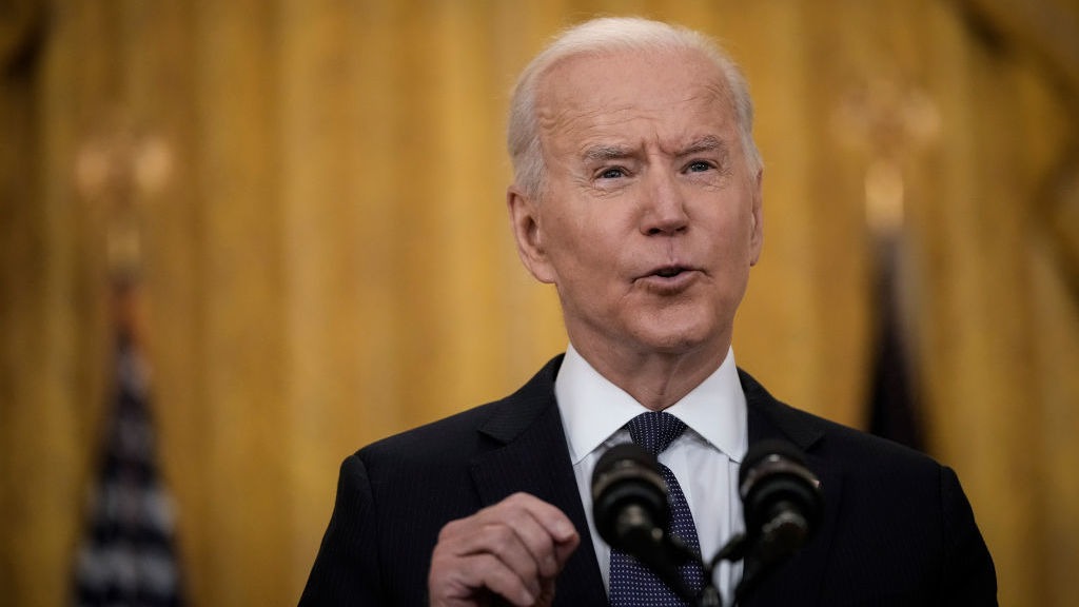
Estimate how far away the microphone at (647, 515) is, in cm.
373.6
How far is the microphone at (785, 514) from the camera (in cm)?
374.6
